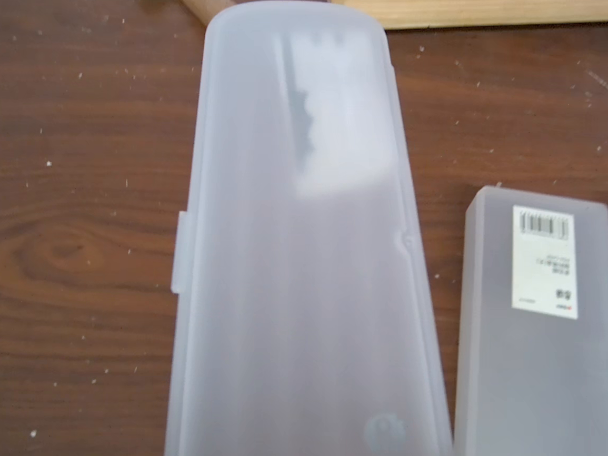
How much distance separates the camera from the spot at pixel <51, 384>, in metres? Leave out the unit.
0.191
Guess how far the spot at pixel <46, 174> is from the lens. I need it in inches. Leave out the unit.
9.6
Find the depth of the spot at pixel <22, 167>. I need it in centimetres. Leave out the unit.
24.8
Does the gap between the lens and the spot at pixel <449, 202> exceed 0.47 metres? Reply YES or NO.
NO.
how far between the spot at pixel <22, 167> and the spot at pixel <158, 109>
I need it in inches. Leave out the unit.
3.7
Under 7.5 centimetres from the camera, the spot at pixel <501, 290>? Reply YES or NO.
NO.
